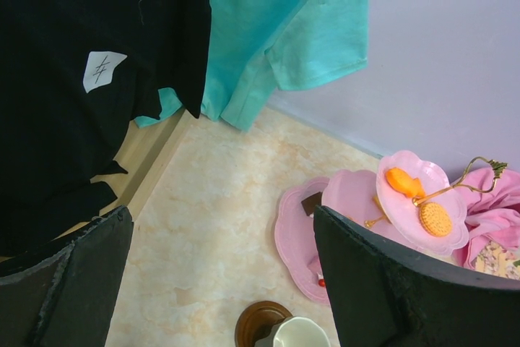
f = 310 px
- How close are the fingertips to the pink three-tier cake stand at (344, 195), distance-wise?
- About 43.9 cm.
